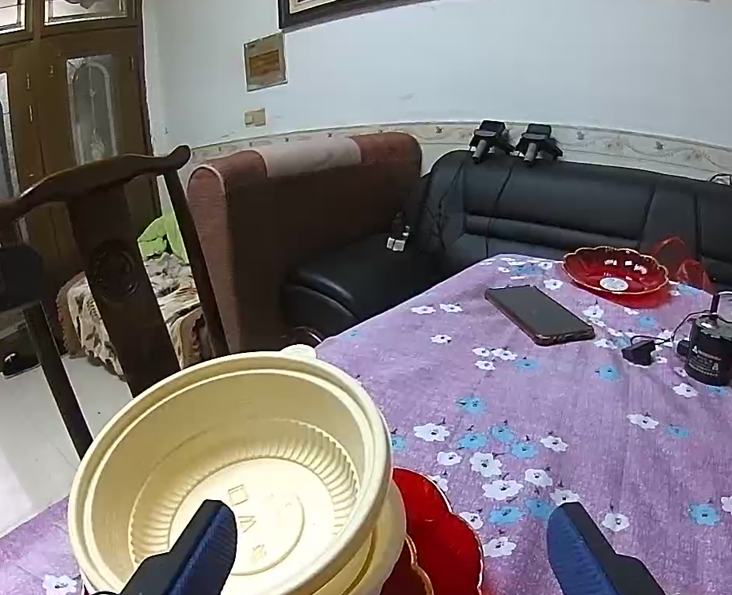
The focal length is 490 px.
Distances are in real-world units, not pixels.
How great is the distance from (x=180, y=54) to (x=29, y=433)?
8.025ft

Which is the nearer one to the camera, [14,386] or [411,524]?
[411,524]

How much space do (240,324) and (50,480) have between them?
1.003 metres

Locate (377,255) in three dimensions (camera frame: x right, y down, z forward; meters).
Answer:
(0.040, -0.145, 1.665)

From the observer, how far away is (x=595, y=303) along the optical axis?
0.588 meters

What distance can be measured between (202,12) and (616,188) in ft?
8.474

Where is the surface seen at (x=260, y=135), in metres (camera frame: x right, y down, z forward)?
(-0.586, -0.918, 2.583)

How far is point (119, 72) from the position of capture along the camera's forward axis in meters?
2.794

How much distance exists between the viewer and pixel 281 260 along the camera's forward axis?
1527 millimetres

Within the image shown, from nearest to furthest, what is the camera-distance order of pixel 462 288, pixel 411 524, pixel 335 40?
1. pixel 411 524
2. pixel 462 288
3. pixel 335 40

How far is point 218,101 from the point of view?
8.912 feet

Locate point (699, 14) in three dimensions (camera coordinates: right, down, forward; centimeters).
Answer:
(111.2, -105.2, 118.1)

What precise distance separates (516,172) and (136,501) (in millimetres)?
1624

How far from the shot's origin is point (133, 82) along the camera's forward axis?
2903 mm

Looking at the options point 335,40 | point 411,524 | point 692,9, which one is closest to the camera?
point 411,524

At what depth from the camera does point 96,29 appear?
100.69 inches

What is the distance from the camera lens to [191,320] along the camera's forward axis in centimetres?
160.7

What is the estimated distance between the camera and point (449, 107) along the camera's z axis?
74.70 inches

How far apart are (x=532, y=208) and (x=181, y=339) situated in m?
1.277

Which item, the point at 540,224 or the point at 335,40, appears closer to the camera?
the point at 540,224

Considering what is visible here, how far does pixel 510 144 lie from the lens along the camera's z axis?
1737mm

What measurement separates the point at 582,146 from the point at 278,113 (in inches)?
61.82

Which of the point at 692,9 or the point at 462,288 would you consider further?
the point at 692,9
